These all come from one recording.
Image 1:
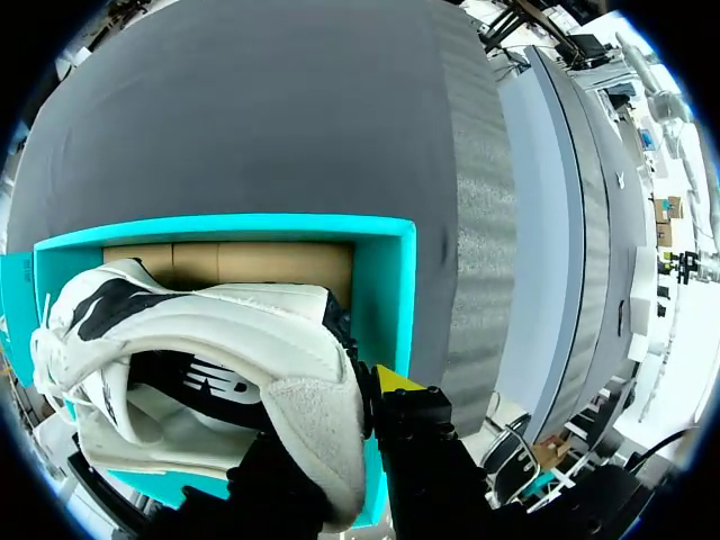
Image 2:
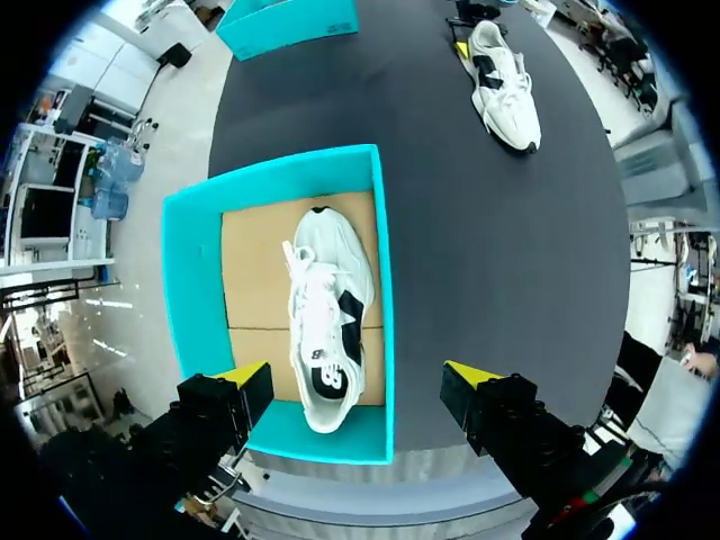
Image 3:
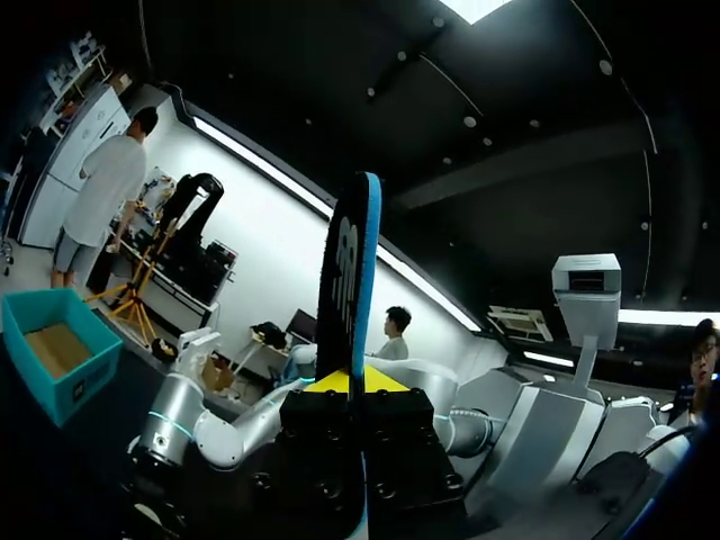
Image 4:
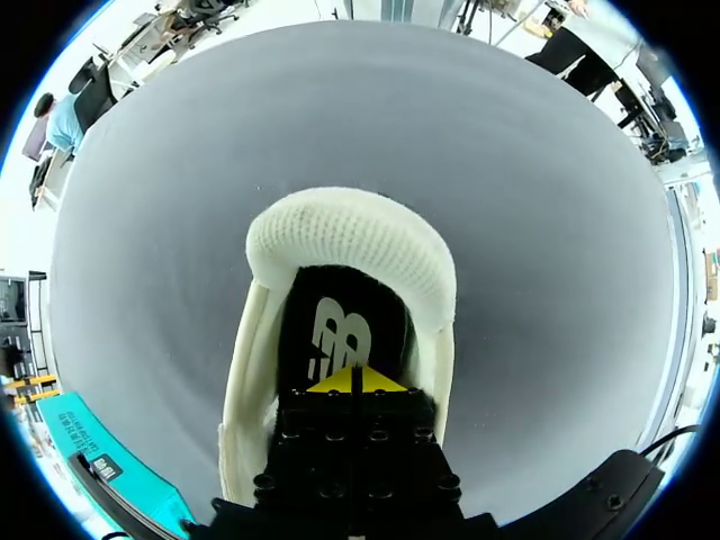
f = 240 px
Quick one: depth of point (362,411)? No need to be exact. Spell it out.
Seven centimetres.

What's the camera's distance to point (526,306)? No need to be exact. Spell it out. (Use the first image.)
Fifty-seven centimetres.

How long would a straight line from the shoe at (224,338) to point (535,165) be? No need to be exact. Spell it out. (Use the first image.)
Seventy-eight centimetres.

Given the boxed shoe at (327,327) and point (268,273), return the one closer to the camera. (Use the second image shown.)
The boxed shoe at (327,327).

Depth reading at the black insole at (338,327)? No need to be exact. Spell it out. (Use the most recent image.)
Eleven centimetres.

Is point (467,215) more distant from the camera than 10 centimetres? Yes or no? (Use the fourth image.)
Yes.

